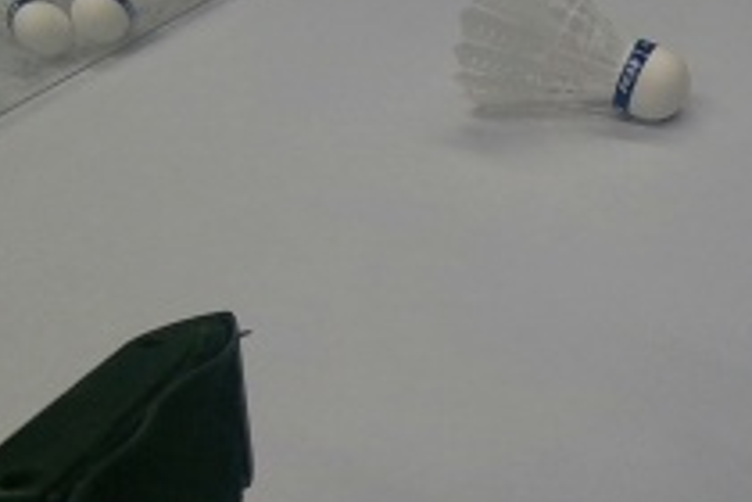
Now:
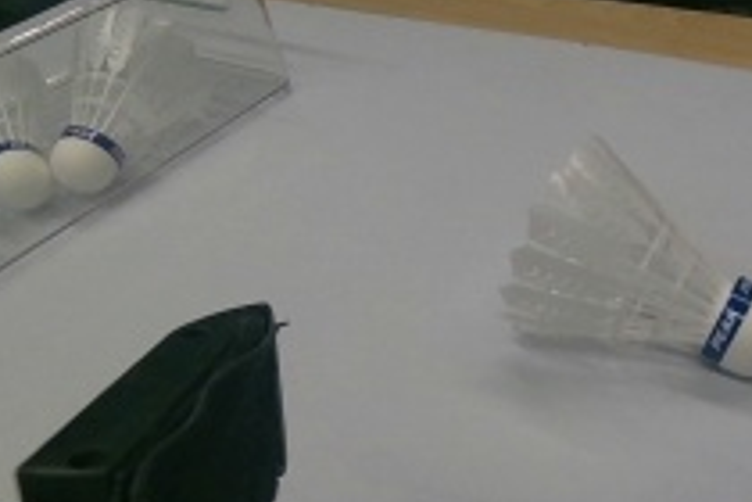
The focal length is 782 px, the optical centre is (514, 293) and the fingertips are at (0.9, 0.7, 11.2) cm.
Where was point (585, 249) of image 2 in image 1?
[518, 10]
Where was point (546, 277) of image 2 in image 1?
[489, 35]
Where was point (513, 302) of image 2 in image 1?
[464, 61]
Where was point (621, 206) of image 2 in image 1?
out of view
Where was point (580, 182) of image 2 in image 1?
out of view
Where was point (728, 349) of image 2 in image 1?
[633, 91]
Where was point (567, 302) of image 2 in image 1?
[506, 57]
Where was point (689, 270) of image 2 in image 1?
[601, 32]
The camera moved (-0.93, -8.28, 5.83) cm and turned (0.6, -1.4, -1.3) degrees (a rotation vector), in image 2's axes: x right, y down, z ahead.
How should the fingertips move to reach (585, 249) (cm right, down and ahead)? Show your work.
Same point in image 1: (518, 10)
Lens distortion: small
With the camera's turn undone = (518, 10) rotated by (-0.6, 1.4, 1.3) degrees = (543, 19)
Shift in y = 19 - 249 = -230 px
Pixels from centre = 19 - 293 = -274 px
Depth = (focal length * move down - pixels from centre * move ahead) / shift = (782 * (-8.28) - (-274) * 5.83) / (-230) = (-6474.96 - (-1597.42)) / (-230) = -4877.54 / (-230) = 21.2 cm
Right of the camera = (x - centre x) * depth / focal length = (585 - 514) * 21.2 / 782 = 1.9 cm
Down from the camera = (y - centre y) * depth / focal length = (249 - 293) * 21.2 / 782 = -1.2 cm
From the fingertips = (right, down, depth) - fingertips = (1.9, -1.2, 21.2) - (0.9, 0.7, 11.2) = (1.0, -1.9, 10.0) cm
Would the fingertips close on that exact spot? no
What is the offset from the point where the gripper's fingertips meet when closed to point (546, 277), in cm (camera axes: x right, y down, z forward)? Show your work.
Same point in image 1: (489, 35)
Lens distortion: small
With the camera's turn undone = (489, 35) rotated by (-0.6, 1.4, 1.3) degrees = (514, 44)
Shift in y = 44 - 277 = -233 px
Pixels from centre = 44 - 293 = -249 px
Depth = (focal length * move down - pixels from centre * move ahead) / shift = (782 * (-8.28) - (-249) * 5.83) / (-233) = (-6474.96 - (-1451.67)) / (-233) = -5023.29 / (-233) = 21.6 cm
Right of the camera = (x - centre x) * depth / focal length = (546 - 514) * 21.6 / 782 = 0.9 cm
Down from the camera = (y - centre y) * depth / focal length = (277 - 293) * 21.6 / 782 = -0.4 cm
From the fingertips = (right, down, depth) - fingertips = (0.9, -0.4, 21.6) - (0.9, 0.7, 11.2) = (0.0, -1.1, 10.4) cm
Would the fingertips close on that exact spot? no
